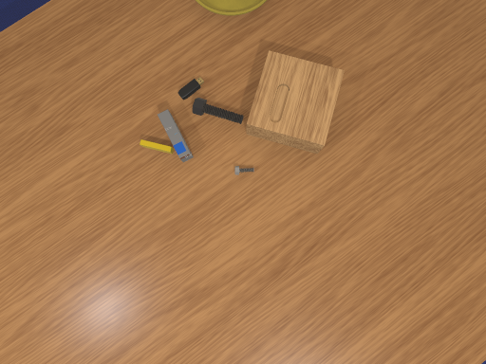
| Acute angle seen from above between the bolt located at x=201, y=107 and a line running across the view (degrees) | 18 |
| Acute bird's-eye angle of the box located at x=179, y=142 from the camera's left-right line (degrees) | 62 |
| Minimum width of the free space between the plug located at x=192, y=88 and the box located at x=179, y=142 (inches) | 1.3 |
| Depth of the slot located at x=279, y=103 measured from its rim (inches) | 0.2 |
